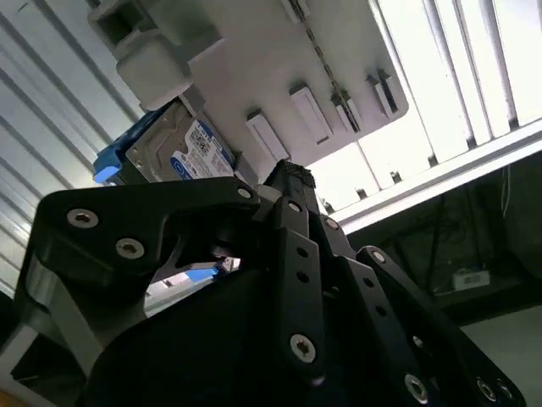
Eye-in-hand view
1. how far away is the surface at (18, 145) from the camera in this shot
In centimeters, please. Reply in plain English.
The depth of the surface at (18, 145) is 34.9 centimeters.
2. Say how far the surface at (18, 145) is from the surface at (527, 260). In centimeters, please. Reply in plain English.
The surface at (527, 260) lies at a distance from the surface at (18, 145) of about 176.0 centimeters.
3. the surface at (238, 303) vs the surface at (340, 63), which is further away
Reply in plain English.
Of the surface at (238, 303) and the surface at (340, 63), the camera is farther from the surface at (340, 63).
4. What distance separates the surface at (186, 222) from the camera in centimeters? Reply in plain English.
The surface at (186, 222) sits 9.7 centimeters from the camera.
5. quick q: the surface at (45, 215) farther from cam than the surface at (527, 260)?
no
